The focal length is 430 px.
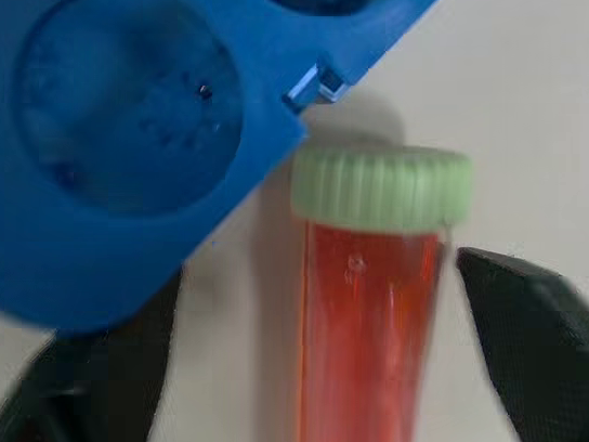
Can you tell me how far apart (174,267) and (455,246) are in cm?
7.1

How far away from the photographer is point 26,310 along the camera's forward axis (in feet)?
0.182

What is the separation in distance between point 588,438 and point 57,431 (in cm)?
7.5

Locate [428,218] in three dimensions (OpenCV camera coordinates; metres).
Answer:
(0.025, 0.000, 0.080)

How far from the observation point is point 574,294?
0.073 metres

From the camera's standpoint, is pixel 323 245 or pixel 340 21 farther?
pixel 323 245

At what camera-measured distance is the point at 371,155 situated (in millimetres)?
80

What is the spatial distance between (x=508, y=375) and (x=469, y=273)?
2.3 cm

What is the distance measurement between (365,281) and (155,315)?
0.042m

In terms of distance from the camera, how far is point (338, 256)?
0.292ft

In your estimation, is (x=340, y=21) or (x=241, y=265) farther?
(x=241, y=265)

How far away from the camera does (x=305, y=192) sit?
8.4 cm

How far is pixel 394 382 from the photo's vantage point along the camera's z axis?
0.312 feet

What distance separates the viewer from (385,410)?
9.6cm

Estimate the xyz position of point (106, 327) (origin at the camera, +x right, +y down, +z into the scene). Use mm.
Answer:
(-28, 16, 62)

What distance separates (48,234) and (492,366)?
0.086 m

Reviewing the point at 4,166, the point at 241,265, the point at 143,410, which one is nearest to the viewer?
the point at 4,166

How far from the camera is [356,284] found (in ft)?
0.291

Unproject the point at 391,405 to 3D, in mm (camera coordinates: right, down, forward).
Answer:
(22, 42, 96)

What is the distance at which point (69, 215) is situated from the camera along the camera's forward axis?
0.056 meters

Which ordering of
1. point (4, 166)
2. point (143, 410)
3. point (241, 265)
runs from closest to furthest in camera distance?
point (4, 166) < point (143, 410) < point (241, 265)
